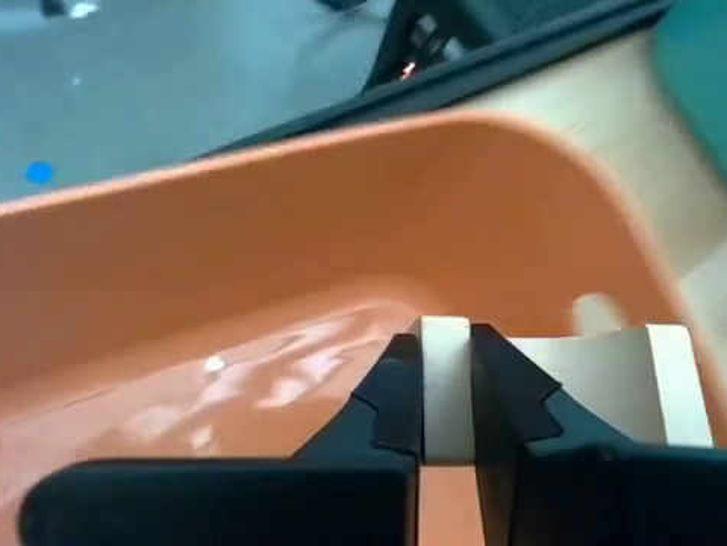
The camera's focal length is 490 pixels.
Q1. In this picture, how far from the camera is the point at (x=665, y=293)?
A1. About 14.9 centimeters.

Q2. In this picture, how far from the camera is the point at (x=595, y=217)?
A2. About 15.7 centimeters.

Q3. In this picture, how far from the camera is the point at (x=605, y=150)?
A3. About 30.8 centimeters.

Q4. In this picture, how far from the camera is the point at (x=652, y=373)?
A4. About 10.1 centimeters.

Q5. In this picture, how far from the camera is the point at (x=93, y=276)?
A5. About 15.8 centimeters.

